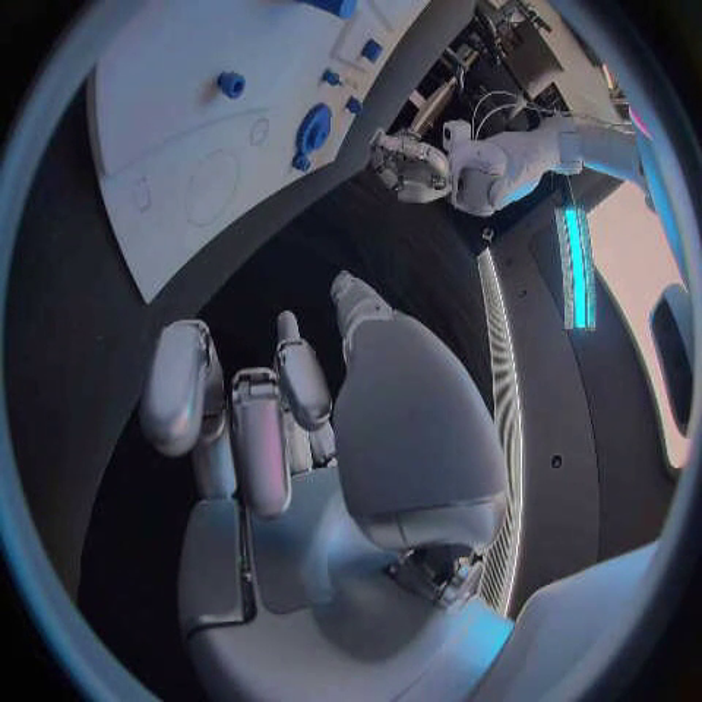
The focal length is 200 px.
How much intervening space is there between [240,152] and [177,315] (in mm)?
172

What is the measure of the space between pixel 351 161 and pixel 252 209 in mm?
382

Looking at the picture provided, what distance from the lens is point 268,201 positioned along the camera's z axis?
25.2 centimetres

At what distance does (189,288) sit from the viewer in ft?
0.640

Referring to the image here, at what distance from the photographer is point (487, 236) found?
7.231 feet

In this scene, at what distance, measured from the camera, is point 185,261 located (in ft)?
0.505

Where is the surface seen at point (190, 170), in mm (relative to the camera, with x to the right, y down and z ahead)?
(-116, -108, 98)

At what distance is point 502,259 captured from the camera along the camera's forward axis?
2075mm

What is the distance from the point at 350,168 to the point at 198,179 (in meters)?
0.525

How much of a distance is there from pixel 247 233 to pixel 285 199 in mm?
91

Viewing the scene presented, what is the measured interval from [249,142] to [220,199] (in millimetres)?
53

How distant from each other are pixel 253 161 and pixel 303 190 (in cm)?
20.4

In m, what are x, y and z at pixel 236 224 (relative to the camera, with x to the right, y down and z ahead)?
(-0.143, -0.132, 0.217)

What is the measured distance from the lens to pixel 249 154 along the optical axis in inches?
5.67

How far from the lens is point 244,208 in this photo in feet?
0.657

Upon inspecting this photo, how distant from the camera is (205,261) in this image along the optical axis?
0.199m

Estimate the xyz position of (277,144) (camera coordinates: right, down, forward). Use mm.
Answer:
(-77, -185, 168)

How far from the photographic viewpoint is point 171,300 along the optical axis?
0.171 metres
